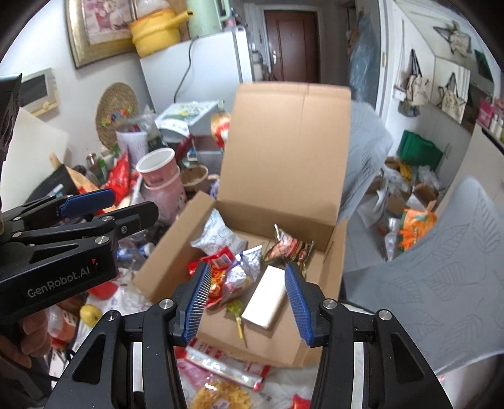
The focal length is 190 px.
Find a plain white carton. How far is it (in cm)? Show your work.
Location: (268, 297)
Edge pixels: (254, 290), (281, 303)
Span in pixels = √((281 − 254)² + (303 − 290)²) = 30 px
Real span ≈ 4.6 cm
Distance from the camera = focal length × real span / span in pixels = 190 × 4.6 / 30 = 29.1 cm
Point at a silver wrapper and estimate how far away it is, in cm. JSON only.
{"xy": [244, 272], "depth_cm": 28.9}
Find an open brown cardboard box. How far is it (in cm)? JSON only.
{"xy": [277, 157], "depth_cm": 32.6}
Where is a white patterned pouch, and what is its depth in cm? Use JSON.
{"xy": [217, 238], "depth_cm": 33.9}
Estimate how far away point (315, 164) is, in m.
0.304
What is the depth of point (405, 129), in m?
1.258
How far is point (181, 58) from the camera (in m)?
0.597
